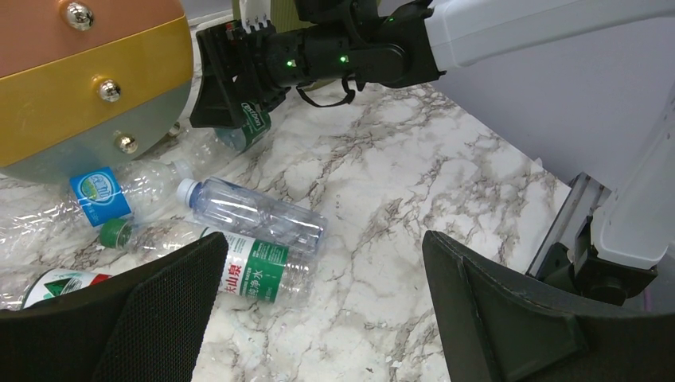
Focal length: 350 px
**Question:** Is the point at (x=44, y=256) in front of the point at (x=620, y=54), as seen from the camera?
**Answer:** Yes.

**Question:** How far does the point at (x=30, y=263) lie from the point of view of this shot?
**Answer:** Around 0.357m.

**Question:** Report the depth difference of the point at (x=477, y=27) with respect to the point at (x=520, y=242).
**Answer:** Around -0.267m.

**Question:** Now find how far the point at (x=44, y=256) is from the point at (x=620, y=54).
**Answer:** Around 0.824m.

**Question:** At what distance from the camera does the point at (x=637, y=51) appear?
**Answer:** Around 0.520m.

